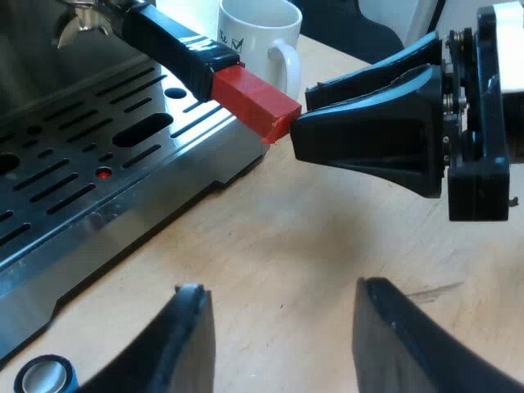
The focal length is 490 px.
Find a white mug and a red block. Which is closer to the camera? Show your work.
White mug: at (254, 37), depth ≈ 45.8 cm
Red block: at (255, 101), depth ≈ 25.0 cm
Compare the depths: 25.0 < 45.8
Answer: red block
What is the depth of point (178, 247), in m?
0.372
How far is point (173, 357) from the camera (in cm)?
8.4
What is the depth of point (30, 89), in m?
0.369
